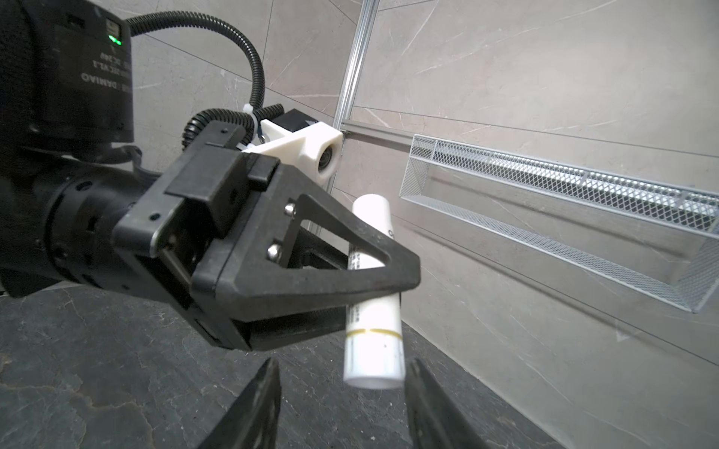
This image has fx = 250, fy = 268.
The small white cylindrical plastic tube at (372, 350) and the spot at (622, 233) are 21.8 inches apart.
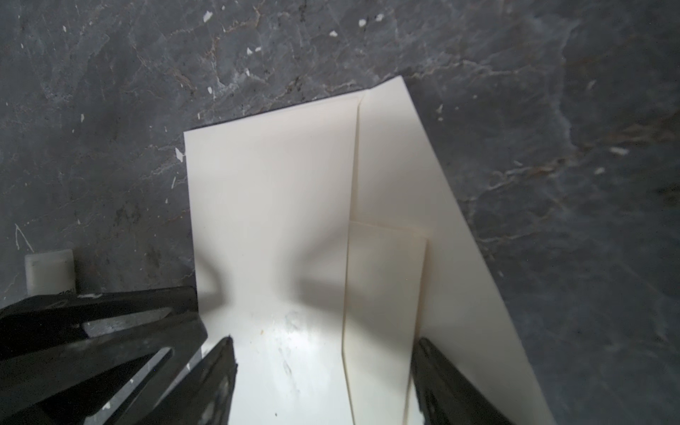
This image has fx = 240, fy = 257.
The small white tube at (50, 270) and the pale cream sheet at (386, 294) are 9.9 inches apart.
